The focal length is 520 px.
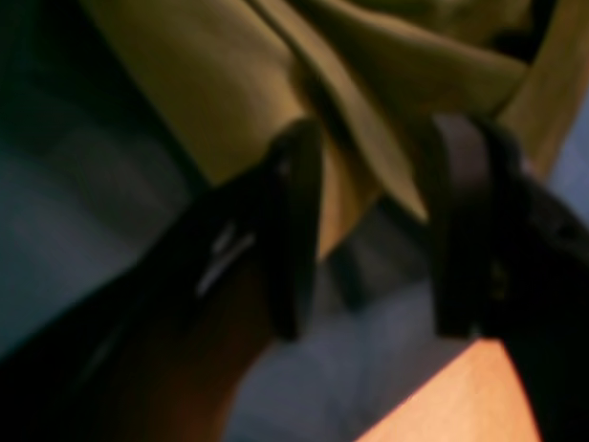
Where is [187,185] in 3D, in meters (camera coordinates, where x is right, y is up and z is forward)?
(-0.030, 0.011, 0.159)

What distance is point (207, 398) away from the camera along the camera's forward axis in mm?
83

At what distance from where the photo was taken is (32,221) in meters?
0.144

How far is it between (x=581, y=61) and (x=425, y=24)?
0.224ft

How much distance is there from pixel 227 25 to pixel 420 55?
0.058 m

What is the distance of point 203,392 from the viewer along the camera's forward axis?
0.081 m

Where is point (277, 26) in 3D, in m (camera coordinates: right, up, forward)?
(-0.004, 0.053, 0.142)

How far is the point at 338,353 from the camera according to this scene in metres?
0.180

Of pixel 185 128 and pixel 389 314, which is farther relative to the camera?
pixel 389 314

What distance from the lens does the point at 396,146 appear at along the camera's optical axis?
164mm

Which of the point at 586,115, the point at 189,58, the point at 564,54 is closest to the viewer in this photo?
the point at 189,58

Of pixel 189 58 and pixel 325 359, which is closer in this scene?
pixel 189 58

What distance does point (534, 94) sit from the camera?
6.69 inches

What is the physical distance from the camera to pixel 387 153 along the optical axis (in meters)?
0.161

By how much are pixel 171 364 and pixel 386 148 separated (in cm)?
10.7

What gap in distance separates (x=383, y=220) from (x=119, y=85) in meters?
0.095

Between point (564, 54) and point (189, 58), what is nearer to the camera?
point (189, 58)

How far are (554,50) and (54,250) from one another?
16.8cm

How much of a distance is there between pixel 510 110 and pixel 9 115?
0.145 metres

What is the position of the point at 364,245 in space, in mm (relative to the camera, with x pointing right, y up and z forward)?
(25, -9, 184)

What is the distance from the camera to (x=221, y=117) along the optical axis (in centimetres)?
14.3

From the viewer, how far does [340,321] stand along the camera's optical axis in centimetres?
18.1

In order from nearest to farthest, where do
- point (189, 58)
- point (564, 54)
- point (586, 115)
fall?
point (189, 58) < point (564, 54) < point (586, 115)
